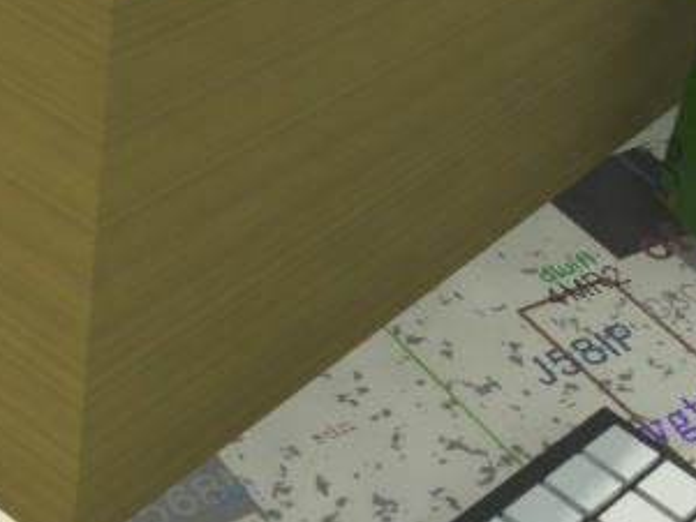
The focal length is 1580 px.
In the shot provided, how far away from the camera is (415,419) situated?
0.486 metres

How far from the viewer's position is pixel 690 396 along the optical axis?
51.2cm

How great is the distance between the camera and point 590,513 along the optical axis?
0.443 metres

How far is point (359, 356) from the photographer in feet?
1.657
